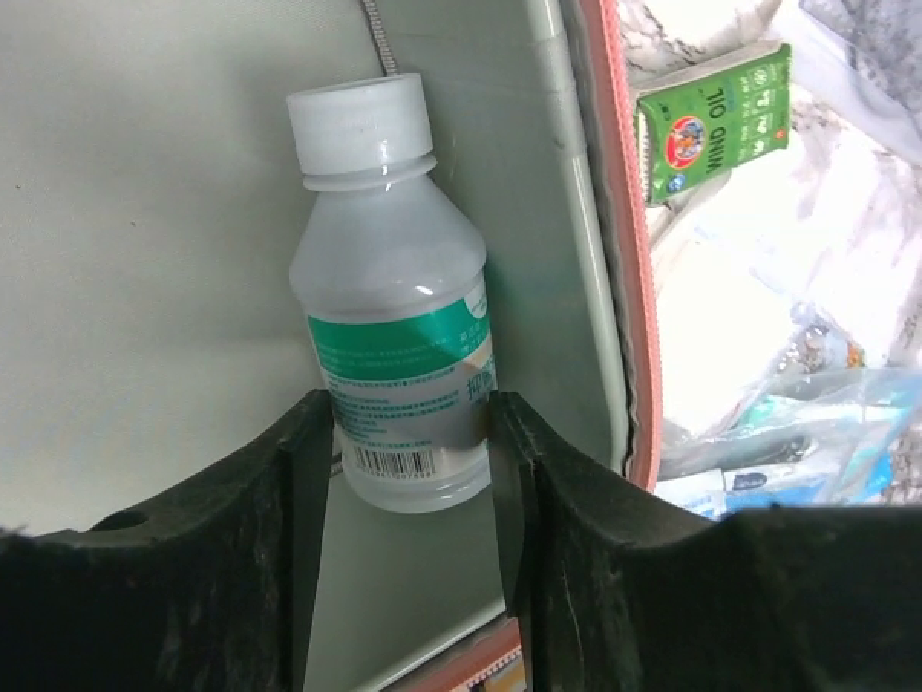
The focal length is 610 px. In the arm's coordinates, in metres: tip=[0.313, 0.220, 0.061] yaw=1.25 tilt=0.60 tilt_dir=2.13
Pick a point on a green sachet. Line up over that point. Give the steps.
Green sachet: at (709, 117)
Where the gripper would land: (411, 401)
Error right in the image ≈ 0.103 m
Error up in the image ≈ 0.062 m
Image right, in the arm's axes = (cos(yaw), sin(yaw)) = (cos(1.25), sin(1.25)) = (0.315, 0.949)
Image up, in the arm's axes = (-sin(yaw), cos(yaw)) = (-0.949, 0.315)
Move = error right × image right + error up × image up = 0.103 × (0.315, 0.949) + 0.062 × (-0.949, 0.315) = (-0.026, 0.117) m
New position = tip + move = (0.313, 0.220) + (-0.026, 0.117) = (0.287, 0.337) m
Length of the move = √((-0.026)² + 0.117²) = 0.120 m
Lined up already (within 0.02 m)? 0.120 ≥ 0.02, so no
